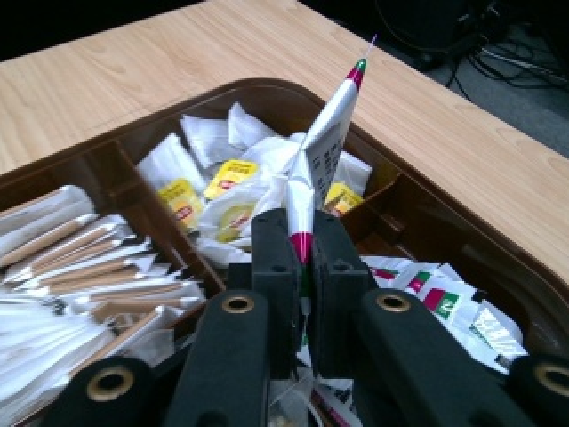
<question>How distant is the tray @ (448, 221) from the white sachet @ (324, 134)?
(1) 0.200m
(2) 0.135m</question>
<answer>(2)</answer>
<question>Find the distance between the tray @ (448, 221) and the camera.
(1) 0.966m
(2) 0.221m
(3) 2.021m
(4) 0.462m</question>
<answer>(2)</answer>
<question>The white sachet @ (324, 134) — depth?
(1) 0.203m
(2) 0.116m</question>
<answer>(2)</answer>
<question>How far is pixel (317, 292) from me, looking through this camera?
(1) 0.054m
(2) 0.083m</question>
<answer>(2)</answer>
